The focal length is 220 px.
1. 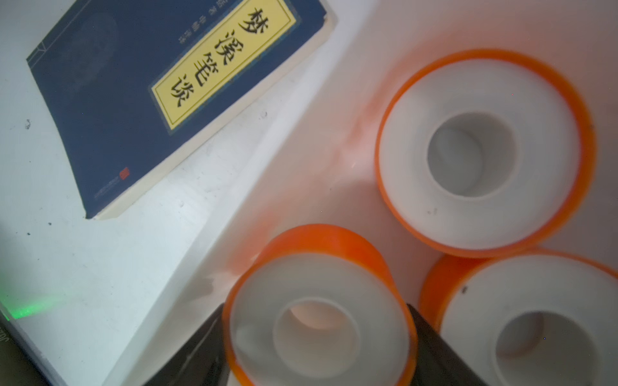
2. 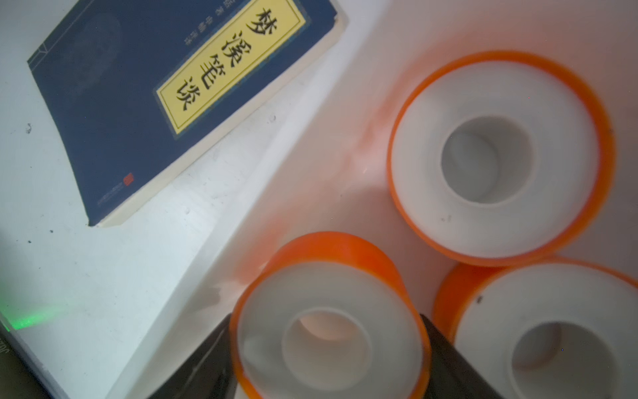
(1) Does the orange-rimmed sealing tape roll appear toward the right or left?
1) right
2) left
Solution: 1
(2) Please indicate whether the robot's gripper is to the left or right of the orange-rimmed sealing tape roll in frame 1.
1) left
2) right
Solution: 1
